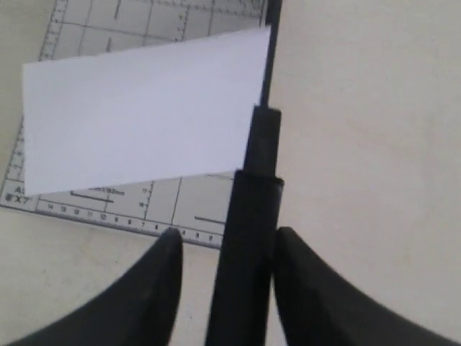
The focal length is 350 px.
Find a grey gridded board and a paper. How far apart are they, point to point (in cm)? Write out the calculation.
Grey gridded board: at (85, 27), depth ≈ 28.7 cm
Paper: at (153, 113), depth ≈ 27.1 cm
Gap across the image ≈ 9.1 cm
Depth gap = 28.7 - 27.1 = 1.6 cm
Straight-line distance = sqrt(gap across the image^2 + depth gap^2) = sqrt(9.1^2 + 1.6^2) = 9.2 cm
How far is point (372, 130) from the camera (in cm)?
29.7
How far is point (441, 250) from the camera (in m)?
0.276
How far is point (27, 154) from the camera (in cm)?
26.9
